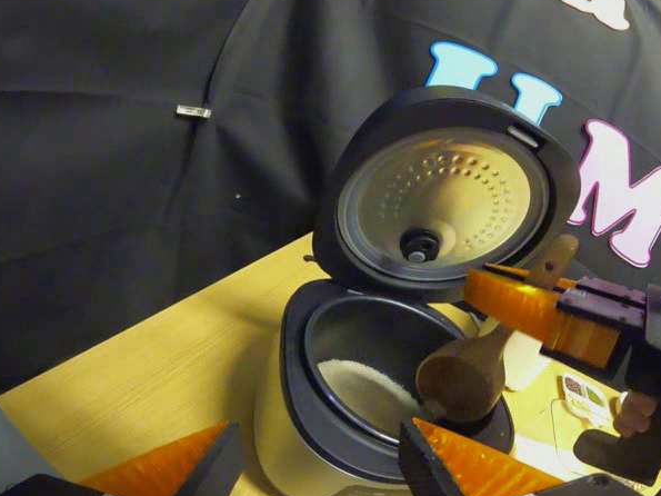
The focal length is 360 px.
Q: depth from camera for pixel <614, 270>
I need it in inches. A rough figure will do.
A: About 27 in
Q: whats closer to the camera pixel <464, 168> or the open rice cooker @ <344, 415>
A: The open rice cooker @ <344, 415>
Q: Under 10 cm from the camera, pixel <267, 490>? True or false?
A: False
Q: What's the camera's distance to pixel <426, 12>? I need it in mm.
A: About 679 mm
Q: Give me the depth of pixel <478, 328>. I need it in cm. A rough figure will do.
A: About 72 cm
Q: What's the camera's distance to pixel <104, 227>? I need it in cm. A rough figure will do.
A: About 73 cm
